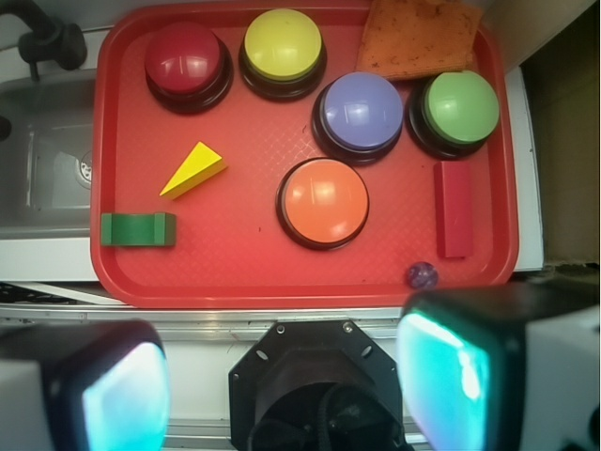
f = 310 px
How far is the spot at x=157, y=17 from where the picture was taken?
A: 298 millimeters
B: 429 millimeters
A: 298 millimeters
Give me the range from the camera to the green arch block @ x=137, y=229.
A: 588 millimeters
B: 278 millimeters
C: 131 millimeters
B: 278 millimeters
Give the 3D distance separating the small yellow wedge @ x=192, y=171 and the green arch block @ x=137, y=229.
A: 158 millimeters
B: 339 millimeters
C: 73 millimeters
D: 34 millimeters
C: 73 millimeters
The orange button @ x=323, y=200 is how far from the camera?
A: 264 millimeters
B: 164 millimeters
A: 264 millimeters
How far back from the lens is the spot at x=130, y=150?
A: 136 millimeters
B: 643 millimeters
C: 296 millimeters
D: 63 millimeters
C: 296 millimeters
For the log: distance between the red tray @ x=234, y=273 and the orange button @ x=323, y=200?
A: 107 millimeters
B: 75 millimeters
A: 107 millimeters
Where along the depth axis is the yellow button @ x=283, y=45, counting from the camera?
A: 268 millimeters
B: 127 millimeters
A: 268 millimeters
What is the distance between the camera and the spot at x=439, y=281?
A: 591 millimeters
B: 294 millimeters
B: 294 millimeters
